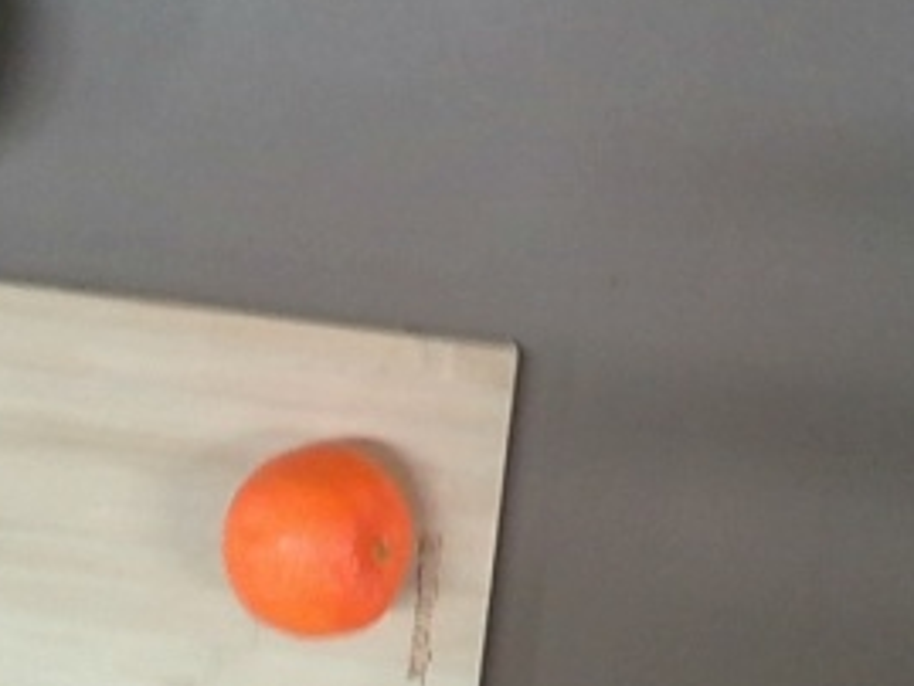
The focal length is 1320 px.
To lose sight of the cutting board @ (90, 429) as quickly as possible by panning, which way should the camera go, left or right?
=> right
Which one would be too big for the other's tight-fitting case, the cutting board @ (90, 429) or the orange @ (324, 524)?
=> the cutting board
